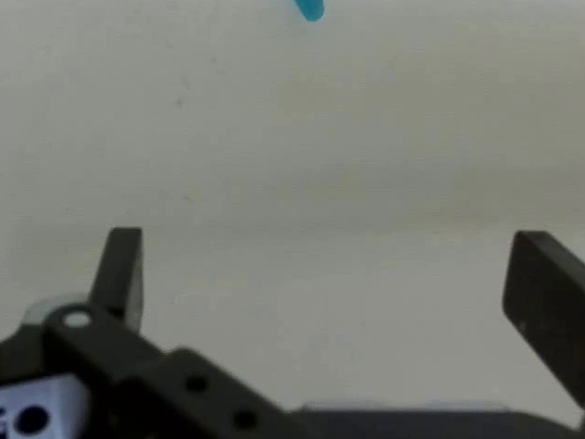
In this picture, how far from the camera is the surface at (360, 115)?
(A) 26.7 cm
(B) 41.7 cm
B
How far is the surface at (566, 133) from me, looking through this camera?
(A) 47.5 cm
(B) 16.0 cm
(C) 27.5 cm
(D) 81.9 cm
A
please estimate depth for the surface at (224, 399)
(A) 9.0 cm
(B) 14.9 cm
A
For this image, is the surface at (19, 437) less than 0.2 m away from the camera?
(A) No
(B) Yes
B
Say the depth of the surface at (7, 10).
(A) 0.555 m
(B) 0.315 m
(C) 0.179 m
B
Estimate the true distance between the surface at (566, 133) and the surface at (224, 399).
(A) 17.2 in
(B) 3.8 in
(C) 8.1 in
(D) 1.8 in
A
